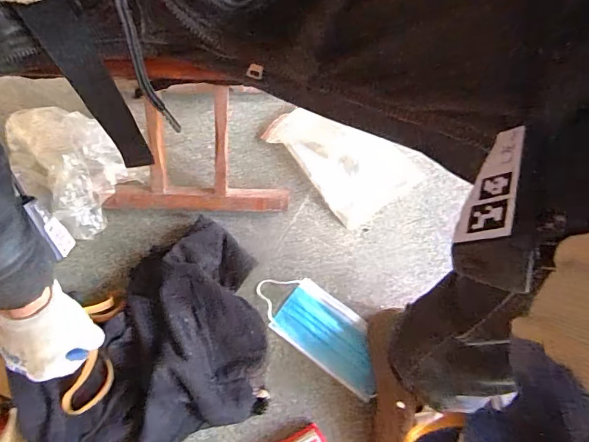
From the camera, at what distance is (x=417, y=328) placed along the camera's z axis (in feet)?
1.562

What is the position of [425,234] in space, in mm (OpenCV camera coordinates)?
(201, 22, 693)

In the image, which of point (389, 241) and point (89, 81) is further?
point (389, 241)

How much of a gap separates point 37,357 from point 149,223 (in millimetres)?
290

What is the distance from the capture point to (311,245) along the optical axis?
672mm

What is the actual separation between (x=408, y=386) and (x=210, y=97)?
21.62 inches

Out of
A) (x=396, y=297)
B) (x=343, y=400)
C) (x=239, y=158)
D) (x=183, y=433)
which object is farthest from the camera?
(x=239, y=158)

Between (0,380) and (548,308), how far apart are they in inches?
23.06

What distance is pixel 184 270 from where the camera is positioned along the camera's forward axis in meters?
0.559

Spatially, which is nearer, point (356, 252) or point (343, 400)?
point (343, 400)

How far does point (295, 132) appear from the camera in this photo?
739mm

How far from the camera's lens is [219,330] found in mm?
544

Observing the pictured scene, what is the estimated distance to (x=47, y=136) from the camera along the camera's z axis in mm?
636

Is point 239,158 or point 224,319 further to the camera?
point 239,158

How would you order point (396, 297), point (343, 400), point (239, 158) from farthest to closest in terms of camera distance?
point (239, 158) → point (396, 297) → point (343, 400)

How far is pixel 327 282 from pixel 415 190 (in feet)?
0.699

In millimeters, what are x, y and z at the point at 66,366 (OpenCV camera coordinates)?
(-243, 154, 447)

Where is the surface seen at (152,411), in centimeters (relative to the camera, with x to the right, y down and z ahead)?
(-16.1, 21.7, 48.1)

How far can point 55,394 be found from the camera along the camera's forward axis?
47.3 cm

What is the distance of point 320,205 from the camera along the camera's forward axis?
0.699 m

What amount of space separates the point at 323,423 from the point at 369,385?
8.1 centimetres

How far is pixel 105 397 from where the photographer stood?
0.501 meters

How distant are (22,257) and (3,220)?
3.8 centimetres
